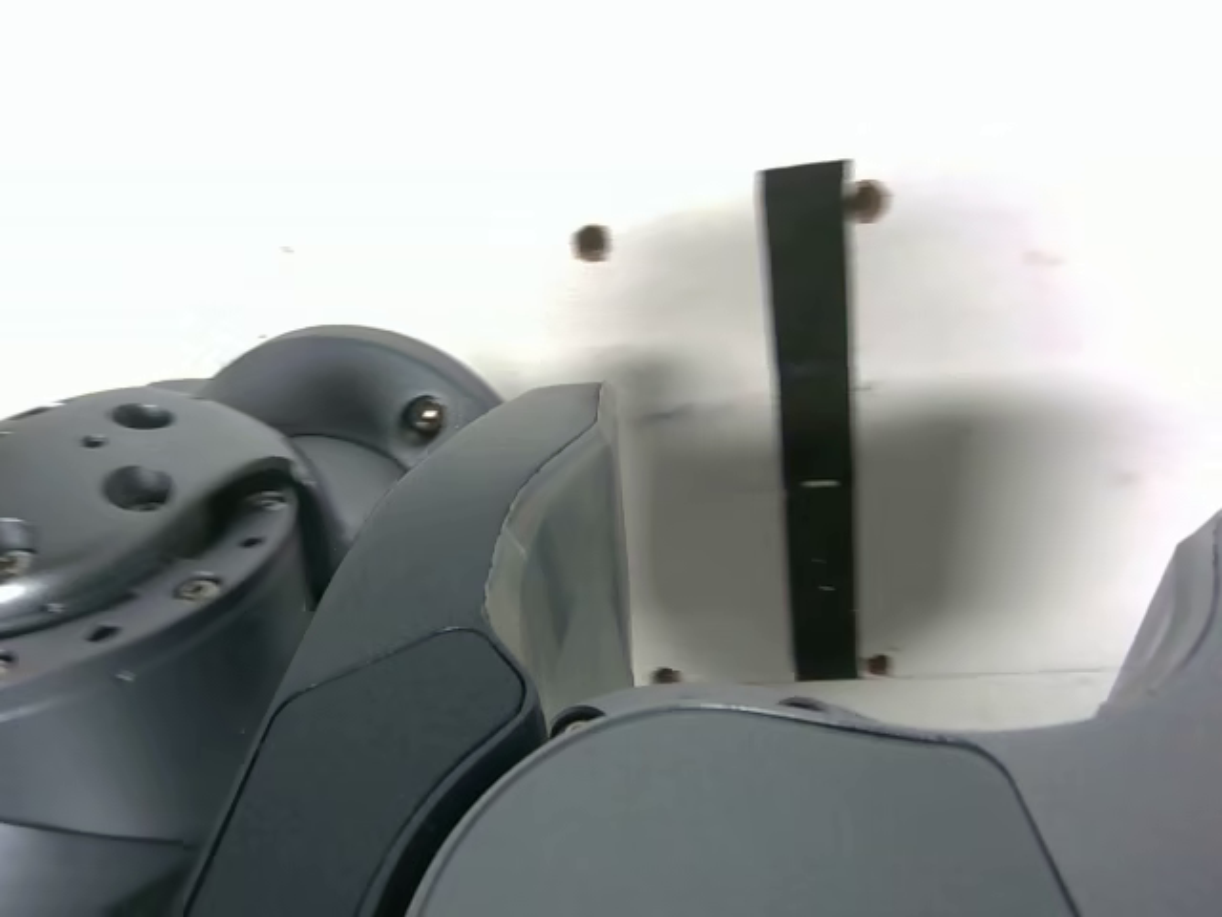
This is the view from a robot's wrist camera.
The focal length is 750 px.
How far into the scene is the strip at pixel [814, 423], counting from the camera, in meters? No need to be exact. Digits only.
0.19
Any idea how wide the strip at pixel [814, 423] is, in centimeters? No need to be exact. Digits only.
2
